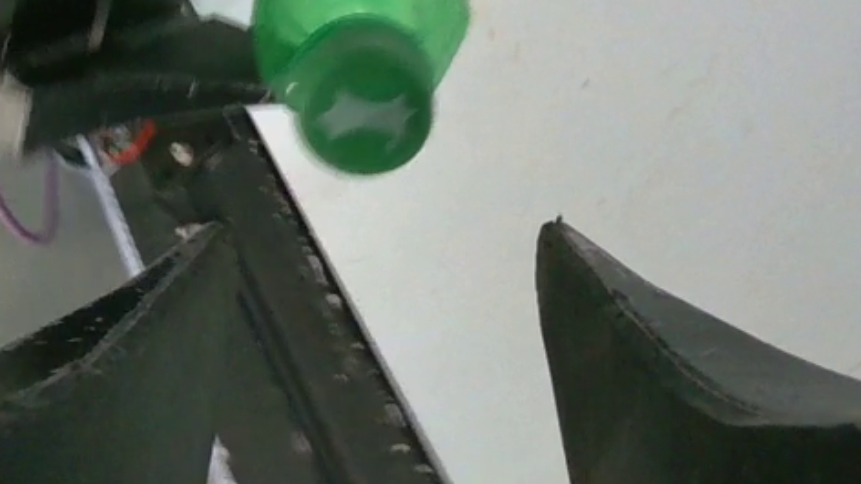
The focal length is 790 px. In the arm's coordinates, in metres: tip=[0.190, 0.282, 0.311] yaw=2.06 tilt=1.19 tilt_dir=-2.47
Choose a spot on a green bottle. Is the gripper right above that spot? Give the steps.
Green bottle: at (362, 13)
Spot straight below the gripper: (630, 311)
Gap right in the picture ≈ -0.009 m
Gap up in the picture ≈ 0.050 m
Picture right, in the arm's axes = (cos(yaw), sin(yaw)) = (cos(2.06), sin(2.06)) = (-0.470, 0.883)
Picture up, in the arm's axes = (-sin(yaw), cos(yaw)) = (-0.883, -0.470)
Move = gap right × picture right + gap up × picture up = -0.009 × (-0.470, 0.883) + 0.050 × (-0.883, -0.470) = (-0.040, -0.031) m
Goal = tip + move = (0.190, 0.282) + (-0.040, -0.031) = (0.150, 0.251) m
Distance to move = √((-0.040)² + (-0.031)²) = 0.051 m
Lined up (within 0.02 m)? 0.051 ≥ 0.02, so no
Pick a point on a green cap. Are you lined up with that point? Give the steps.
Green cap: at (356, 81)
Spot straight below the gripper: (630, 311)
Gap right in the picture ≈ -0.006 m
Gap up in the picture ≈ 0.031 m
Picture right, in the arm's axes = (cos(yaw), sin(yaw)) = (cos(2.06), sin(2.06)) = (-0.470, 0.883)
Picture up, in the arm's axes = (-sin(yaw), cos(yaw)) = (-0.883, -0.470)
Move = gap right × picture right + gap up × picture up = -0.006 × (-0.470, 0.883) + 0.031 × (-0.883, -0.470) = (-0.025, -0.020) m
Goal = tip + move = (0.190, 0.282) + (-0.025, -0.020) = (0.165, 0.262) m
Distance to move = √((-0.025)² + (-0.020)²) = 0.032 m
Lined up (within 0.02 m)? 0.032 ≥ 0.02, so no
